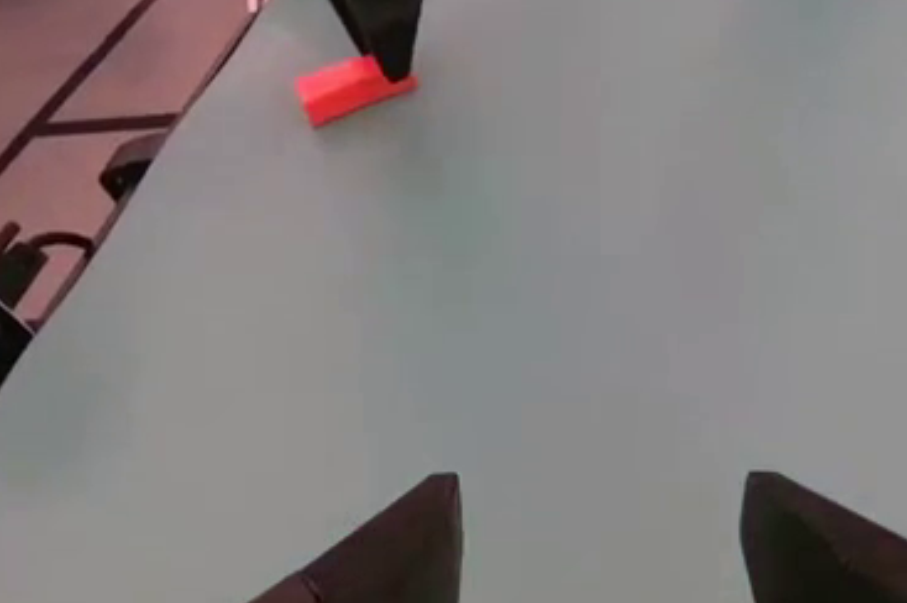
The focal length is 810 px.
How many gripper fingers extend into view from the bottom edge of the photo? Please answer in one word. Two
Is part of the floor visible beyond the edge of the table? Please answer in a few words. Yes, at the upper left.
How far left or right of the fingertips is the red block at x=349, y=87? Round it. 0.10 m left
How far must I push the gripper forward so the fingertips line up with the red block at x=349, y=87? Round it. 0.33 m
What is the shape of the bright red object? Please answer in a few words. An elongated rectangular block
